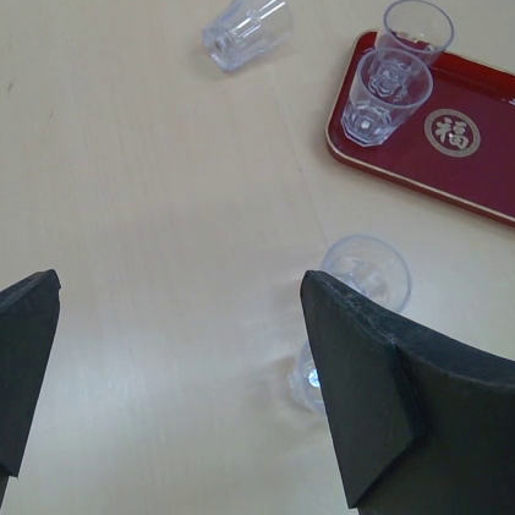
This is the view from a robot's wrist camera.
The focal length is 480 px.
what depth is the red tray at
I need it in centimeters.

46.4 cm

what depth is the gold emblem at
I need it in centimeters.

46.7 cm

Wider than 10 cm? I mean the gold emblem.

no

